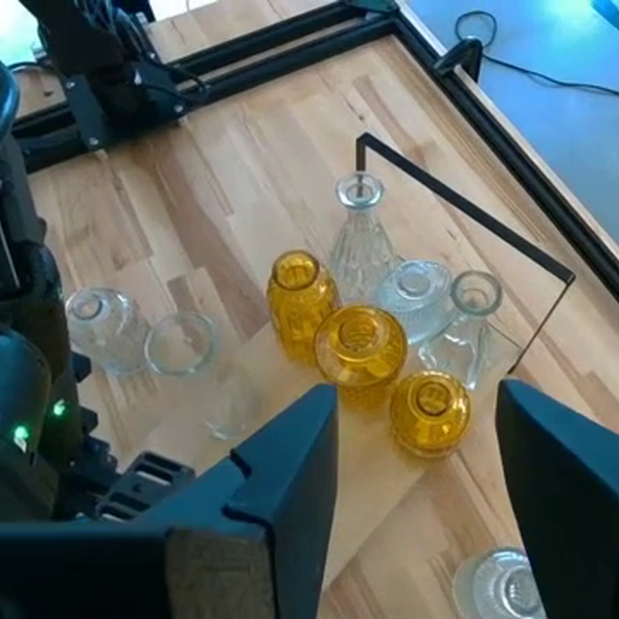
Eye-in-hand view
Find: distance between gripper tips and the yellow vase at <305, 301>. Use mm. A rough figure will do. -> The fingertips are 330 mm from the yellow vase at <305, 301>.
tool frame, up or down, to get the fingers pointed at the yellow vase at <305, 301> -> In the gripper frame, pointing straight at the yellow vase at <305, 301> requires the gripper to move down.
